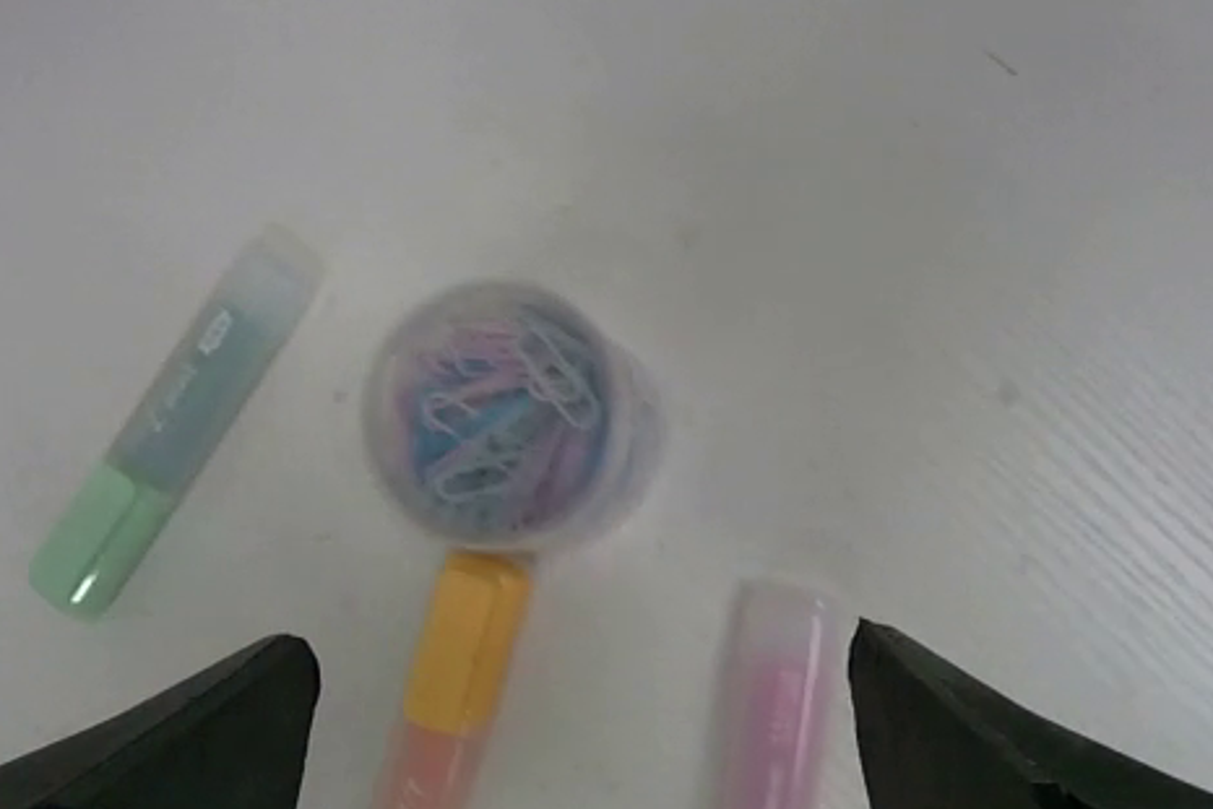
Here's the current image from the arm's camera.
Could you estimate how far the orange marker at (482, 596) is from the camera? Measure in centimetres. 26
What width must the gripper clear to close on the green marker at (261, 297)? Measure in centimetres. 2
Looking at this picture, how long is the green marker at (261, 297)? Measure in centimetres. 12
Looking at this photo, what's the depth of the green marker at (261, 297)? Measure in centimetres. 28
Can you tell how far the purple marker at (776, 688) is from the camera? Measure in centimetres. 25
